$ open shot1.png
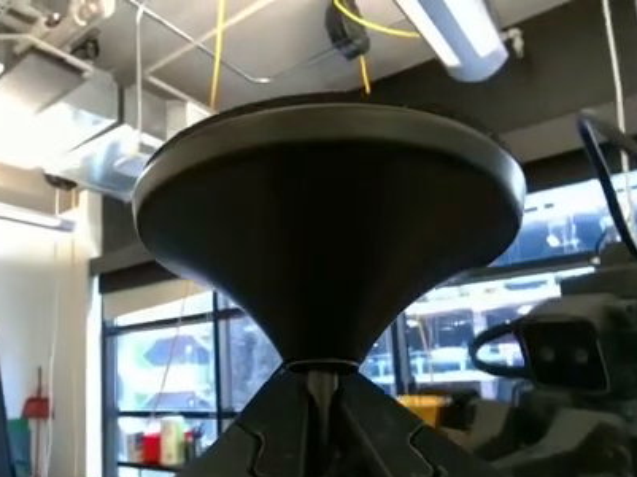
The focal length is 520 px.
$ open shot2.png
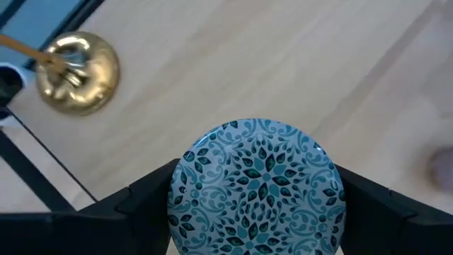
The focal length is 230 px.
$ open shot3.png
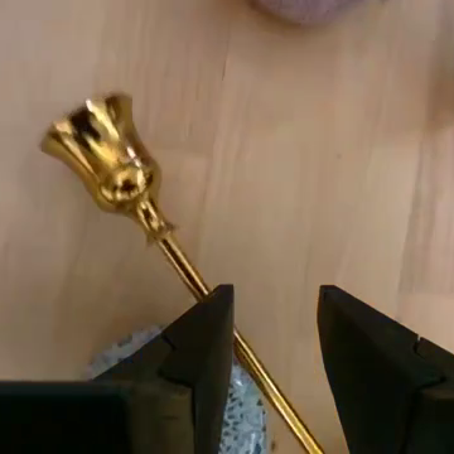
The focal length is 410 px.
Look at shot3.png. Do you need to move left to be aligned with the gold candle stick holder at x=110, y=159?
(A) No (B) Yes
B
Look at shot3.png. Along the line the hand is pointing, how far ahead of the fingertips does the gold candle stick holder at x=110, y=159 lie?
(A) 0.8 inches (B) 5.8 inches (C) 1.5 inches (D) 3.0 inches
C
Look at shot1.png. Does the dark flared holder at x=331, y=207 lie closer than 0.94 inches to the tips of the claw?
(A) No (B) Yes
A
